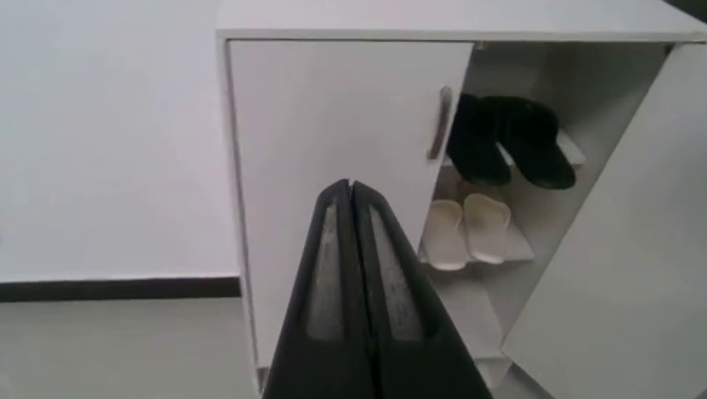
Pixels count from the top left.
Quick one: the spot at pixel <281, 32> nearer the lens than the spot at pixel <656, 171>? -> yes
does the spot at pixel <664, 299> sit closer to the lens than the spot at pixel <167, 372> does -> yes
Which is closer to where the photo was taken from, the spot at pixel <419, 42> or the spot at pixel <496, 243>? -> the spot at pixel <419, 42>
What's the distance from my viewpoint to the spot at pixel <13, 2>? Roughly is fine. Don't use digits. -> twenty-four inches
Please compute the straight-line distance between the spot at pixel <664, 299> and the spot at pixel <167, 372>. Roughly is fine. Don't use digits. -> thirty-four inches
